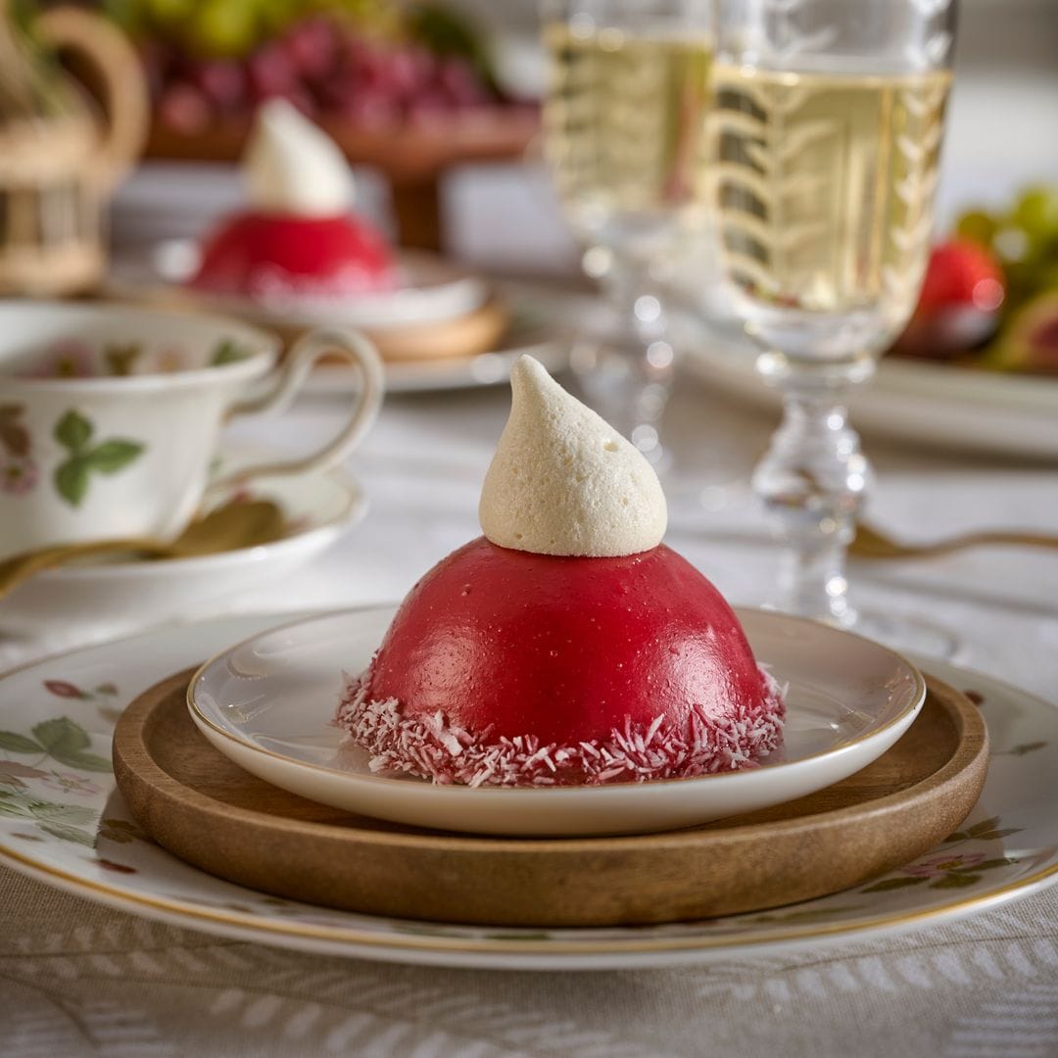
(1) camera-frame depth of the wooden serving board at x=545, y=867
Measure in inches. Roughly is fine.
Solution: 17 inches.
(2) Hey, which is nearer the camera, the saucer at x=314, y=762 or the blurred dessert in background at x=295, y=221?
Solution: The saucer.
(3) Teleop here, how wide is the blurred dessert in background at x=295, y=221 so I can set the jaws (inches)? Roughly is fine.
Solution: 3 inches.
